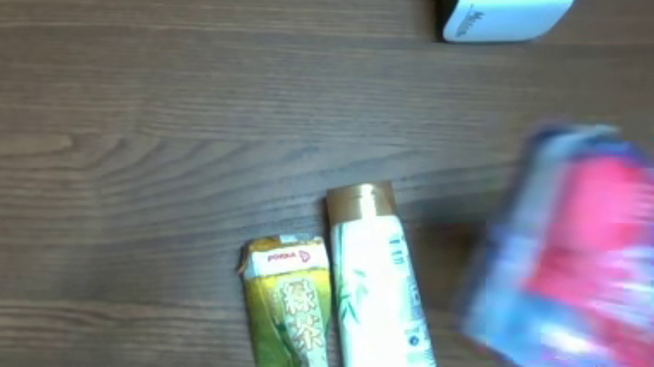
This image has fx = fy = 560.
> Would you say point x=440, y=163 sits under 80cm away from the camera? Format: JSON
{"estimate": true}
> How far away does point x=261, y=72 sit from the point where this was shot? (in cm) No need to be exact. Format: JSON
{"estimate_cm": 44}
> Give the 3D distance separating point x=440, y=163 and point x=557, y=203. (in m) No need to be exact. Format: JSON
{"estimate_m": 0.20}
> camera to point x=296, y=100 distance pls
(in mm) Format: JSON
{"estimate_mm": 440}
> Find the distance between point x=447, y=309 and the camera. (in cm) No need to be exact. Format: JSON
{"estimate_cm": 43}
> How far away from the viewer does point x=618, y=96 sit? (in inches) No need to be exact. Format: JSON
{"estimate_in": 19}
